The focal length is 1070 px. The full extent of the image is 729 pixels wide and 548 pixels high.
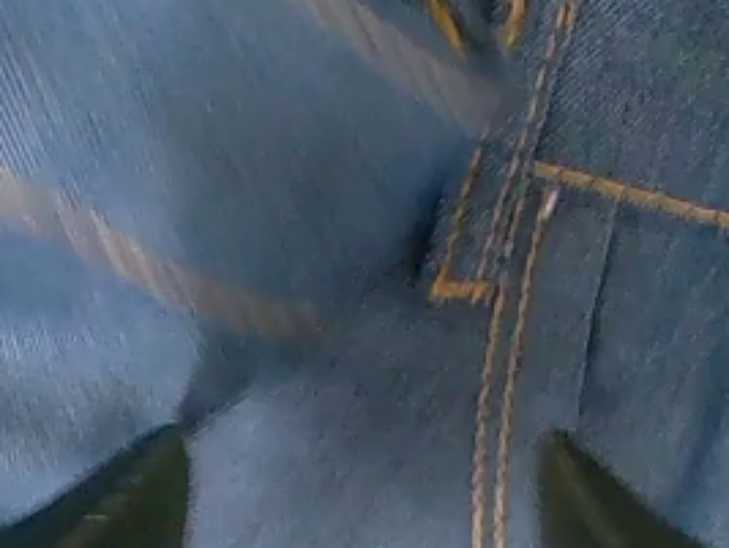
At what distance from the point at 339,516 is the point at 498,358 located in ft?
0.127

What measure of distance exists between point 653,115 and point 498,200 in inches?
0.98

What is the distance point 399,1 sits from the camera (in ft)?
0.459

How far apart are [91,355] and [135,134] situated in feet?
0.120

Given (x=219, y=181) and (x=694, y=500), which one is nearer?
(x=219, y=181)

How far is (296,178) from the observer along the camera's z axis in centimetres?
14.7

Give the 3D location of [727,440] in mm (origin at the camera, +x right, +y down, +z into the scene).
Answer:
(62, 28, 179)

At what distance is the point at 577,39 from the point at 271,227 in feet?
0.160

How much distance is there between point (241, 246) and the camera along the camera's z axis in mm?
151

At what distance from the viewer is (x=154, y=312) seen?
0.155 metres

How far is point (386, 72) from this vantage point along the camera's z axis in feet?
0.466

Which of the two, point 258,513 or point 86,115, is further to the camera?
point 258,513

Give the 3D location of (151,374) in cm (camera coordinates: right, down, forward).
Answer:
(-3.2, 1.5, 16.2)

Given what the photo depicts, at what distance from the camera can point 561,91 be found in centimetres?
14.8

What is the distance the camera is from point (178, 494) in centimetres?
14.5

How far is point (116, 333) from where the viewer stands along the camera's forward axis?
0.516 feet

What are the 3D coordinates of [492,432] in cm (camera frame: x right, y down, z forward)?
(2.1, 2.7, 17.7)

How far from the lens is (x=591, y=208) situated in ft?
0.515

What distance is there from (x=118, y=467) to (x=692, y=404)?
96 mm

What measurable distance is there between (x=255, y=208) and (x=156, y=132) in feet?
0.055

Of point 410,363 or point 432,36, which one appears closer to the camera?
point 432,36
